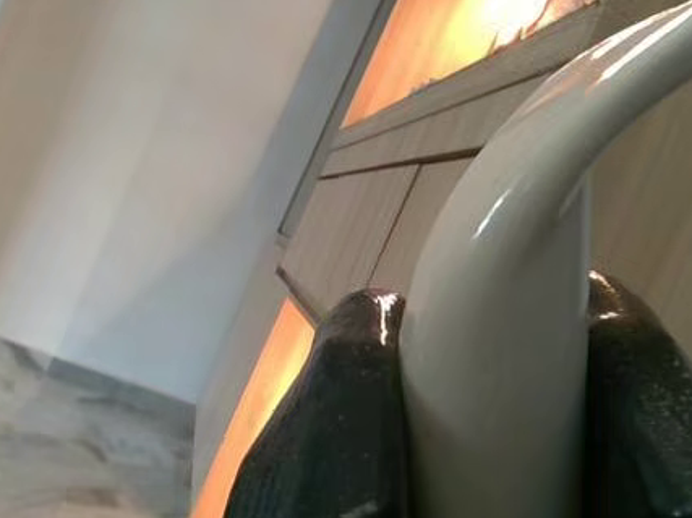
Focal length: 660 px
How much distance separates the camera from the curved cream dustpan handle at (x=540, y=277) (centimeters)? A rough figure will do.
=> It's about 6 centimeters away.
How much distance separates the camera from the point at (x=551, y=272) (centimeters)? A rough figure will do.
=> It's about 6 centimeters away.
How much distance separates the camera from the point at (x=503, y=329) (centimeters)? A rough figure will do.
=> It's about 6 centimeters away.
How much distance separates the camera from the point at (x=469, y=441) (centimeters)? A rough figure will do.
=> It's about 7 centimeters away.
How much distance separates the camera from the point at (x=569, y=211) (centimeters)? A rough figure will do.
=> It's about 6 centimeters away.
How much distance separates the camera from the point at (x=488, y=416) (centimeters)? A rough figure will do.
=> It's about 6 centimeters away.
